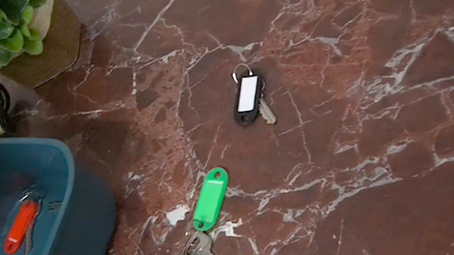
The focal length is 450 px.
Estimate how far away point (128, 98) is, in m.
0.45
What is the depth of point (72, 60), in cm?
52.3
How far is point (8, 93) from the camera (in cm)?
54.7
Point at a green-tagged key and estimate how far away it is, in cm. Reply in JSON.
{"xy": [218, 179], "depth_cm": 35.5}
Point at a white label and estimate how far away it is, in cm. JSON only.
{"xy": [250, 81], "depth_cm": 38.2}
